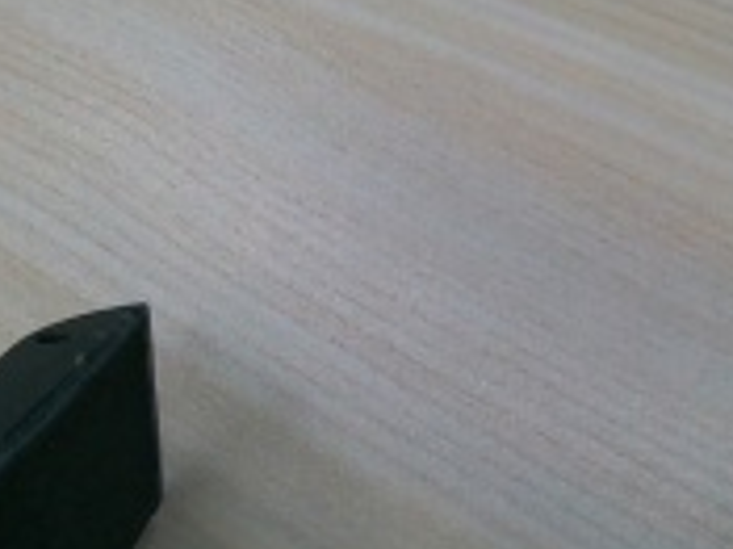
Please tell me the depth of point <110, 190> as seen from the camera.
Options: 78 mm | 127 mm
127 mm
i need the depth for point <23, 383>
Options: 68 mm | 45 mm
68 mm
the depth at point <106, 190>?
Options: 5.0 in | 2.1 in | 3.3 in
5.0 in
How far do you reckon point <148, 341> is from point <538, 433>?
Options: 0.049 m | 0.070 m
0.049 m
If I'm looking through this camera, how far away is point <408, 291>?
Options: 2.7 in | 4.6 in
4.6 in
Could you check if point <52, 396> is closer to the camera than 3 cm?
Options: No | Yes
No
